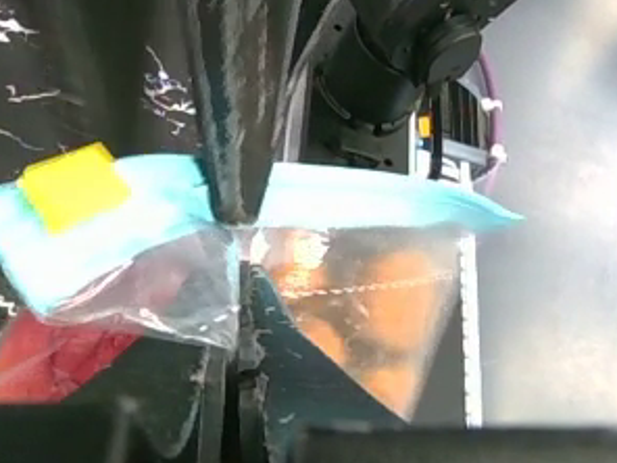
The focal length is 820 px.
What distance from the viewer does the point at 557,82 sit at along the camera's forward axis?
2.038 feet

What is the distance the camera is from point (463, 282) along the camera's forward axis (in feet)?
1.643

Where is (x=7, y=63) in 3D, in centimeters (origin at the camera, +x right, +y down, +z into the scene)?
(-17.5, -9.7, 45.4)

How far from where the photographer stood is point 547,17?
65.4cm

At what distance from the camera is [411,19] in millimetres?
411

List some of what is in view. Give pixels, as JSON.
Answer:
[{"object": "teal strip", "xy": [380, 207]}]

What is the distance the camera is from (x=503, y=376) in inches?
18.96

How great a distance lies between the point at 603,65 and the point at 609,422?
29.4cm

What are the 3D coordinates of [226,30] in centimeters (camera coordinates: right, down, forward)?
(-1.2, -3.0, 12.0)

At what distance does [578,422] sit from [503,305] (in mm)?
77

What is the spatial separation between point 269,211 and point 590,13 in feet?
2.003

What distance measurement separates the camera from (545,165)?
57.5 cm

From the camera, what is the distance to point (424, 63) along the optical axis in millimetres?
422

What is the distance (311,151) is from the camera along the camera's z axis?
0.494 meters

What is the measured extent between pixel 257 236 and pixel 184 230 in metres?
0.021
